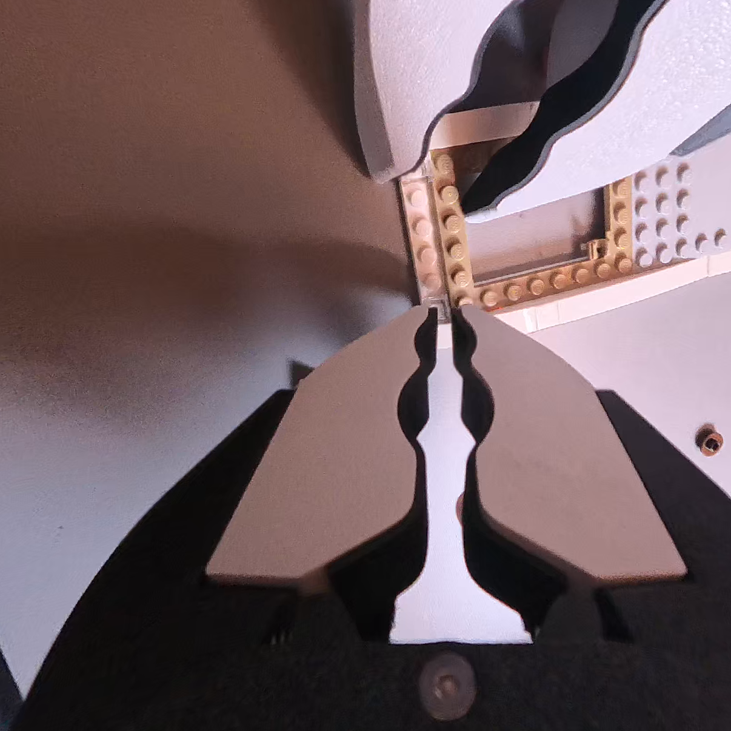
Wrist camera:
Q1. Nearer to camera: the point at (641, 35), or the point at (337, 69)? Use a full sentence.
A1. Of the point at (641, 35) and the point at (337, 69), nearest the camera position is the point at (641, 35).

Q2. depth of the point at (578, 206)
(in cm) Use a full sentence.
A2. From the viewpoint of this photo, the point at (578, 206) is 14.5 centimeters away.

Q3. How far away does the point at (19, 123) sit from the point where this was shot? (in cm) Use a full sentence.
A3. The depth at the point at (19, 123) is 12.1 centimeters.

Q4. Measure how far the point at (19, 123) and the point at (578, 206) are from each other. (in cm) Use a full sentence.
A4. A straight line from the point at (19, 123) to the point at (578, 206) would be 14.6 centimeters long.

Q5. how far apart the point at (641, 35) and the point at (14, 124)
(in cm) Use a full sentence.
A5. The point at (641, 35) and the point at (14, 124) sit about 13.2 centimeters from each other.

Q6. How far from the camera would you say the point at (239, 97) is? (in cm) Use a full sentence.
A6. The distance between the lens and the point at (239, 97) is 12.4 centimeters.

